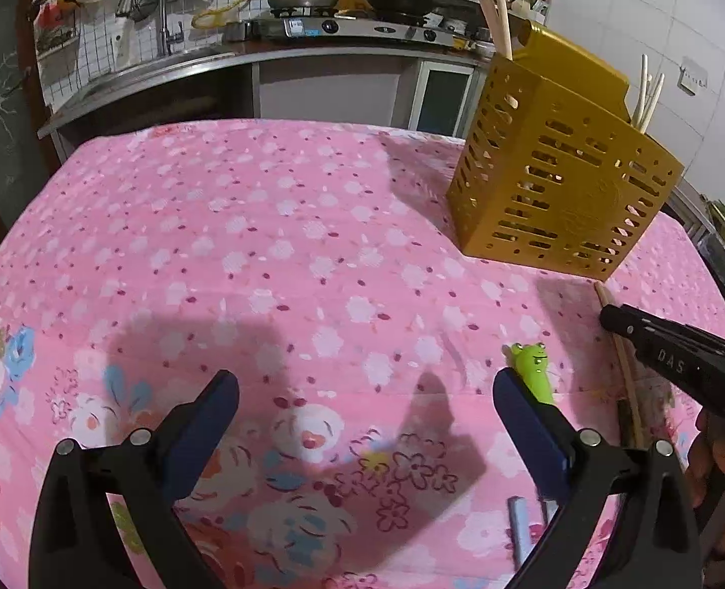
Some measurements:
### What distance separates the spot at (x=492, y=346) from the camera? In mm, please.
It's about 162 mm away.

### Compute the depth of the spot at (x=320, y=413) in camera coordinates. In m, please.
Looks like 0.13 m.

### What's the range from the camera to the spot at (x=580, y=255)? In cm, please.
About 20 cm.

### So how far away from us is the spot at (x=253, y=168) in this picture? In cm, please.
It's 24 cm away.

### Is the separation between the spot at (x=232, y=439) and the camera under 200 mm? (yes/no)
Yes.

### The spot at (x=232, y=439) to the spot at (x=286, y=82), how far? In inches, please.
Around 38 in, point to point.

